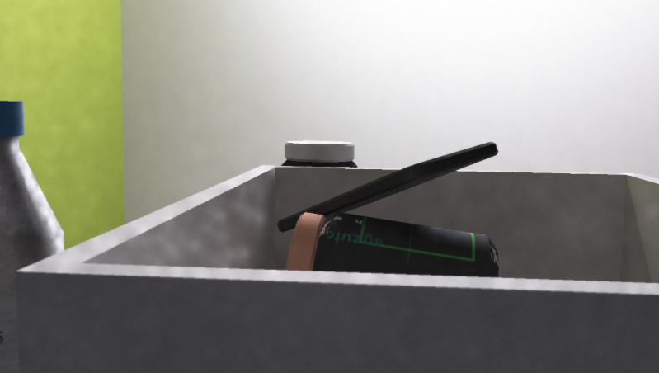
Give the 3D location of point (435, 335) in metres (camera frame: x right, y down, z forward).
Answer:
(0.029, 0.041, 0.203)

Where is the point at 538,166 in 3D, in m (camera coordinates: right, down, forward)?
(0.746, -0.072, 2.646)

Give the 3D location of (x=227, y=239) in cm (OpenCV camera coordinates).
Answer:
(-5.9, 3.1, 42.4)

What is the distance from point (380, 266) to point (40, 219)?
18.9 centimetres

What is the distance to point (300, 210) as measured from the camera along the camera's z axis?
1.953 feet

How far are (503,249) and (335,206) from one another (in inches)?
7.96

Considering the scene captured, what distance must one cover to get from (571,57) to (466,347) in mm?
2530

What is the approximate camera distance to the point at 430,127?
2854mm

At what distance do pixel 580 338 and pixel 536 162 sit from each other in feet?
8.34

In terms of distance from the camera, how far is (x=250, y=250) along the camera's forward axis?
1.623ft

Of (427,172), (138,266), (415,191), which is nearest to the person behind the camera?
(138,266)

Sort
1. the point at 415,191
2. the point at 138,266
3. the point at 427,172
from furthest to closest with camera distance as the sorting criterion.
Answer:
1. the point at 415,191
2. the point at 427,172
3. the point at 138,266

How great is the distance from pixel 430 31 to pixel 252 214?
2.44 m

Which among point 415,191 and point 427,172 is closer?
point 427,172

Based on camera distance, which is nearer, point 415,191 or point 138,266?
point 138,266

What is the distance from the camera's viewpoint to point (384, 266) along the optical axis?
403mm

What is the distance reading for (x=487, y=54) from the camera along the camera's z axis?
2711 mm

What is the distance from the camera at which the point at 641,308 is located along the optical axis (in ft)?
0.65

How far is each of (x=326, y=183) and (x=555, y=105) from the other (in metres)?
2.17

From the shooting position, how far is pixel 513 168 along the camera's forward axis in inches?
106.09

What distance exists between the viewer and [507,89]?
2682 millimetres

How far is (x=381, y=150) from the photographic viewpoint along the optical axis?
2977 millimetres
